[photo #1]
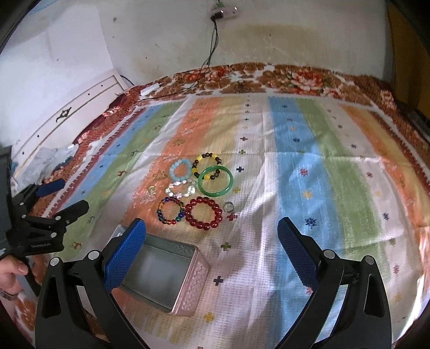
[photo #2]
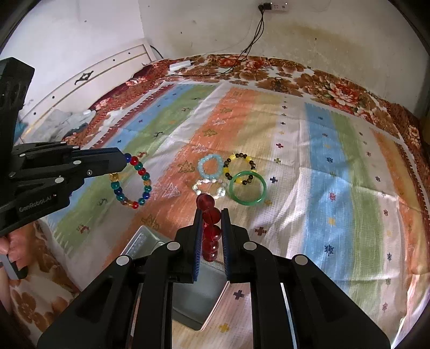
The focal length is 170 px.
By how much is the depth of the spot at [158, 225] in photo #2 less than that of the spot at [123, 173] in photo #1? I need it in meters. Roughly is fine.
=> 0.14 m
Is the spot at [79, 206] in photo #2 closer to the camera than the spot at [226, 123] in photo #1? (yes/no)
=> Yes
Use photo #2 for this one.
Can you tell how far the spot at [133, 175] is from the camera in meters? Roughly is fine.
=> 0.36 m
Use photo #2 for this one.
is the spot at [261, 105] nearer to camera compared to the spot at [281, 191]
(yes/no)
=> No
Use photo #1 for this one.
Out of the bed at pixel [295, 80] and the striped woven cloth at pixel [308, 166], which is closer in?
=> The striped woven cloth
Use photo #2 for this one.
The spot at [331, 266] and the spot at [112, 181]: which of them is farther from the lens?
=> The spot at [331, 266]
